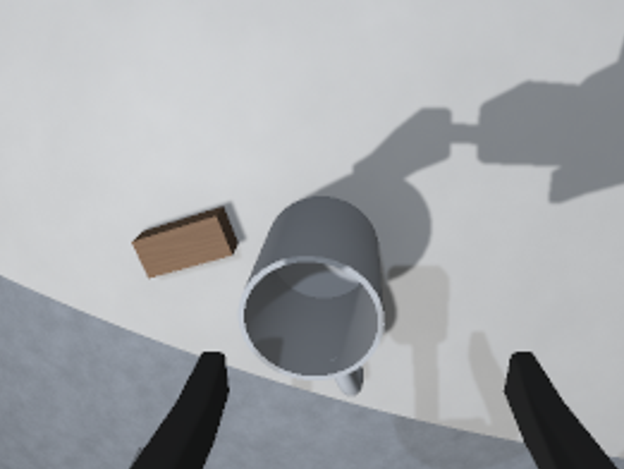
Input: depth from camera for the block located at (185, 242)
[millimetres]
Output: approx. 329 mm
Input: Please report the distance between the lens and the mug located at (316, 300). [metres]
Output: approx. 0.349 m
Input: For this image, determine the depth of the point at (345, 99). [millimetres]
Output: approx. 305 mm
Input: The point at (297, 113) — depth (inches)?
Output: approx. 12.2 in
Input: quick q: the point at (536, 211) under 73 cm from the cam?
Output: yep
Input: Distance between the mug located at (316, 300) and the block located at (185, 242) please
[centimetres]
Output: approx. 9.3 cm
